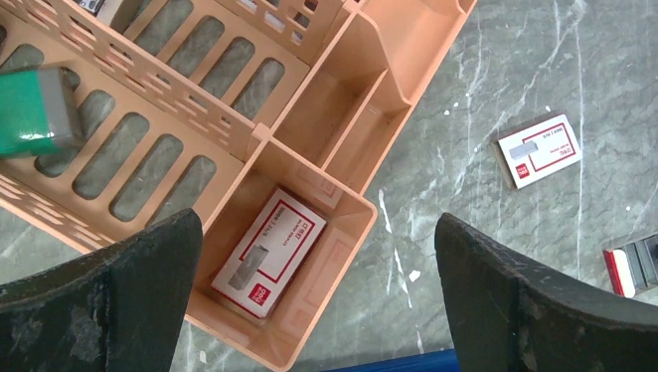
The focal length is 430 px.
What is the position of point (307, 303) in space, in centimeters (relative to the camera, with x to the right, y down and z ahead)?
(-1.0, 5.7, 21.0)

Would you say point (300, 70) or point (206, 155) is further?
point (300, 70)

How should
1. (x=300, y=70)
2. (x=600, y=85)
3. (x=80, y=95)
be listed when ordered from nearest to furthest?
(x=80, y=95) < (x=300, y=70) < (x=600, y=85)

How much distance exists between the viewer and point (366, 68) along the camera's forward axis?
0.826 ft

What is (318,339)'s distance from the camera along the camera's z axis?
0.28 meters

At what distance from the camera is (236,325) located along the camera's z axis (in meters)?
0.22

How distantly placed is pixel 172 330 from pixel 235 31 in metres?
0.21

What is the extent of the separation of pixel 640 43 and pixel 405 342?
1.119ft

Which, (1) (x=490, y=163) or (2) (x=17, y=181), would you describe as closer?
(2) (x=17, y=181)

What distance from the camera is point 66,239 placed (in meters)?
0.17

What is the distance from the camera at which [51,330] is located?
0.237ft

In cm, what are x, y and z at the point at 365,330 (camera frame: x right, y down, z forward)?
(2.4, 9.5, 28.4)

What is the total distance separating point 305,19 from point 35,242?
0.20 metres

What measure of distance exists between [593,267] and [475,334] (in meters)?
0.29

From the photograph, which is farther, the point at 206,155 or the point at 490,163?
the point at 490,163

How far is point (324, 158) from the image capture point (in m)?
0.24

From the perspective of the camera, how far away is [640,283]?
1.109ft

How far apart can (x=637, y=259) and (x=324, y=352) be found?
0.867ft

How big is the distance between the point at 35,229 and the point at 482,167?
29.4 cm

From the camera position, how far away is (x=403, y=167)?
0.998ft

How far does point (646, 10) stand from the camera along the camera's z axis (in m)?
0.39

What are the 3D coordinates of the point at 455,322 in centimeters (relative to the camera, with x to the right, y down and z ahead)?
(3.6, 3.9, 12.4)

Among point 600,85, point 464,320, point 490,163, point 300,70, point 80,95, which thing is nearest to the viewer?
point 464,320
